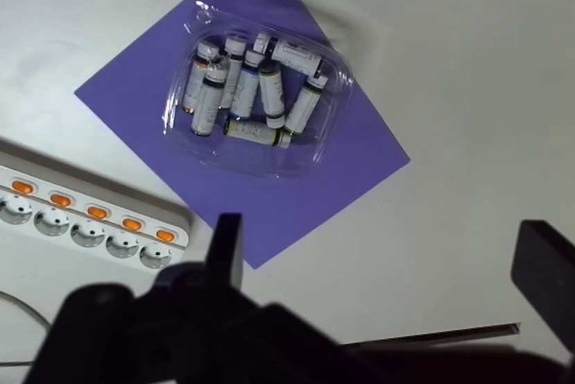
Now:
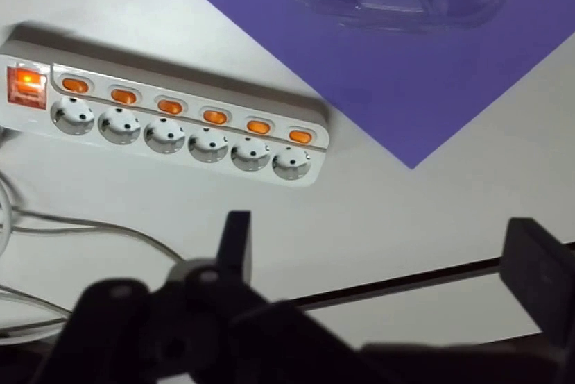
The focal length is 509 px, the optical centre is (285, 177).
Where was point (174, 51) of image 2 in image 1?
[72, 156]
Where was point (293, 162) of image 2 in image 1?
[158, 254]
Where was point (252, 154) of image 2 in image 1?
[125, 243]
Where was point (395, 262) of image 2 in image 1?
hidden
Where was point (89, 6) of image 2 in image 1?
[7, 114]
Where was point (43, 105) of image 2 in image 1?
out of view
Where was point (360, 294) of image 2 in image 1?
hidden
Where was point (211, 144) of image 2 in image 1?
[91, 232]
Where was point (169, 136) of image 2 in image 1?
[56, 221]
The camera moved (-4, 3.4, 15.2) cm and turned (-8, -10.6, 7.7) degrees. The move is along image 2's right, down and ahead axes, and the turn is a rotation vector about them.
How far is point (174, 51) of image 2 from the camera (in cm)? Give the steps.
Same point in image 1: (72, 156)
Lens distortion: small
With the camera's turn undone = (72, 156) rotated by (8, 10.6, -7.7) degrees = (168, 109)
Shift in y = 109 - 51 = 58 px
Pixels from centre = 109 - 177 = -68 px
Depth = (focal length * move down - pixels from centre * move ahead) / shift = (509 * 3.4 - (-68) * 15.2) / 58 = (1730.6 - (-1033.6)) / 58 = 2764.2 / 58 = 47.7 cm
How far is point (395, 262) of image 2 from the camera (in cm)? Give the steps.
Same point in image 1: hidden, so can't triangulate
Depth by eye ~ 65.0 cm
